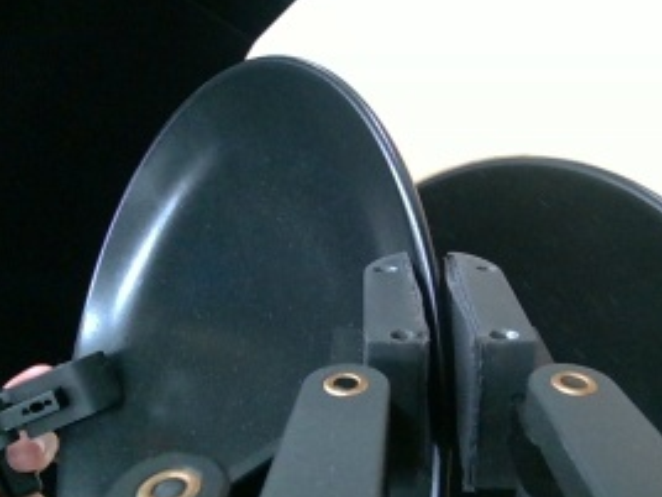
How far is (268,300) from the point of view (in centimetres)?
18.5

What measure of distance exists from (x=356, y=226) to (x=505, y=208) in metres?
0.05

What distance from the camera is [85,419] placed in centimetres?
23.7

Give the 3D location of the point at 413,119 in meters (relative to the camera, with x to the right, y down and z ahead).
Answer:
(0.047, -0.072, 0.300)

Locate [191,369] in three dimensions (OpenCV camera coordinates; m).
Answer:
(-0.052, 0.046, 0.208)

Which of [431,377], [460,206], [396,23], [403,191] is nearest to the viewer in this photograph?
[431,377]

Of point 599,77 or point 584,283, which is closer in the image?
point 584,283

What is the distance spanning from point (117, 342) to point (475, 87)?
20.6 centimetres

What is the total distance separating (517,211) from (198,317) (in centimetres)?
12.6

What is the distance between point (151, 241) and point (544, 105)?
0.584ft

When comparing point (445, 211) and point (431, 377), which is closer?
point (431, 377)

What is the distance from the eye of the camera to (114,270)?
10.01 inches

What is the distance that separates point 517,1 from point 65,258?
1072 millimetres

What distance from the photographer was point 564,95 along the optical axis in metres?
0.21

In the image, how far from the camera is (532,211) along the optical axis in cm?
15.3

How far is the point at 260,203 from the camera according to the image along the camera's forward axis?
198mm

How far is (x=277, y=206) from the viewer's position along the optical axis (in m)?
0.19

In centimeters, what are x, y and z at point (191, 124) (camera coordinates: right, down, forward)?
(-5.5, -4.9, 22.4)

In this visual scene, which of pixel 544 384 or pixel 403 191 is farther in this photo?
pixel 403 191

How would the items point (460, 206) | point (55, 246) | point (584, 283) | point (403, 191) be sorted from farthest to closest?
1. point (55, 246)
2. point (460, 206)
3. point (584, 283)
4. point (403, 191)

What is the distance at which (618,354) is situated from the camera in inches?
5.05

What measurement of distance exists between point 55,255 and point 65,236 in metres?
0.04

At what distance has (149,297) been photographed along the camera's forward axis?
23.9 cm
